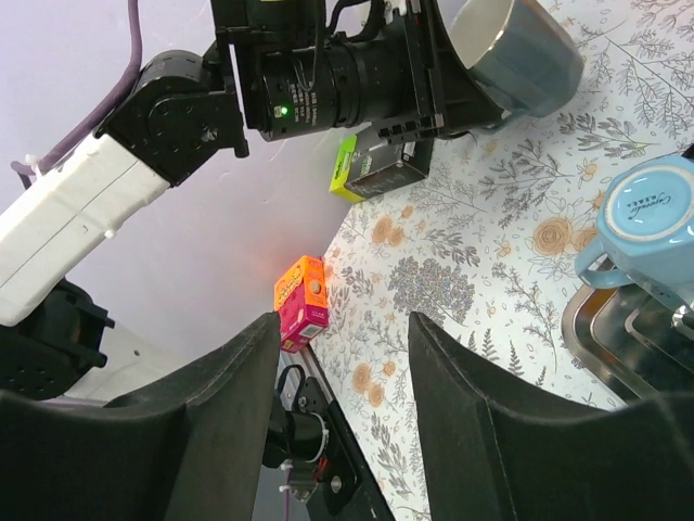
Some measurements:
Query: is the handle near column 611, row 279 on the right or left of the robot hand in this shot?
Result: right
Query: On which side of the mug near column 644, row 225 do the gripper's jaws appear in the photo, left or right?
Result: left
